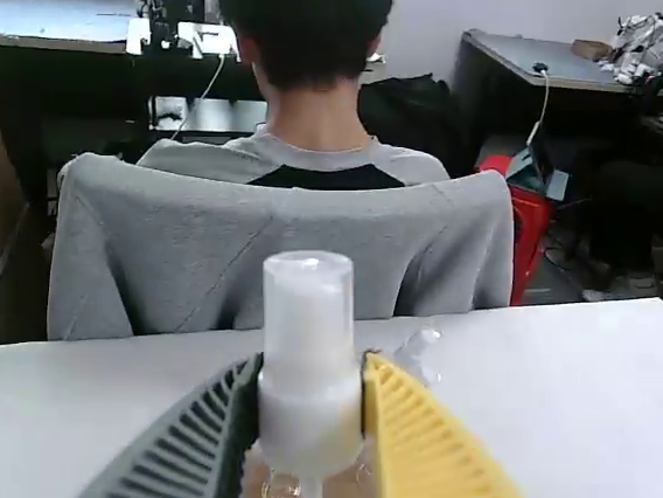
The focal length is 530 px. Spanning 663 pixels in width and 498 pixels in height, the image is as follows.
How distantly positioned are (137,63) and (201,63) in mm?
127

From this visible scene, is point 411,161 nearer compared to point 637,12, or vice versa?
point 411,161

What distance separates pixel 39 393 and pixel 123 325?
0.105 meters

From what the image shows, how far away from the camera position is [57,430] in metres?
0.469

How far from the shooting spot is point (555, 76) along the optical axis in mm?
2001

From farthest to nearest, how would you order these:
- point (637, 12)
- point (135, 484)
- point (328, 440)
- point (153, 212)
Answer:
1. point (637, 12)
2. point (153, 212)
3. point (328, 440)
4. point (135, 484)

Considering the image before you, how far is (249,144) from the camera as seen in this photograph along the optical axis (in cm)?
60.2

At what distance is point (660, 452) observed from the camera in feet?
1.797

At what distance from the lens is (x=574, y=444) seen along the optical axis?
542 millimetres

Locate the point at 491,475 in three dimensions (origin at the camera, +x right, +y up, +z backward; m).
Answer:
(0.025, -0.036, -0.083)

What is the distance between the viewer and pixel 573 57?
2.300 meters

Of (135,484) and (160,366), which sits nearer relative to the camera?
(135,484)

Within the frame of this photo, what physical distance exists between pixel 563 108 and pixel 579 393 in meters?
1.816

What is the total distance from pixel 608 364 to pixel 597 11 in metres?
2.306

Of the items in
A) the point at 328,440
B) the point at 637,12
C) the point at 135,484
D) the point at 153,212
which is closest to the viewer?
the point at 135,484

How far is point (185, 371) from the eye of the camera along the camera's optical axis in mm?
545

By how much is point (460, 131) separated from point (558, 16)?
0.778 meters

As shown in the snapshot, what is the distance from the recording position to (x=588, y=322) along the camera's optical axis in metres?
0.713

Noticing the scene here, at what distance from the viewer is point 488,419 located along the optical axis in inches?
21.72

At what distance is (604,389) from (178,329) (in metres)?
0.491

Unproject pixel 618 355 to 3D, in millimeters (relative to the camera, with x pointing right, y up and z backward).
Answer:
(356, -133, -663)

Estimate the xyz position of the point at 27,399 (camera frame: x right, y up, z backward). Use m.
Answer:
(-0.288, -0.142, -0.492)

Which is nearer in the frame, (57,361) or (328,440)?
(328,440)
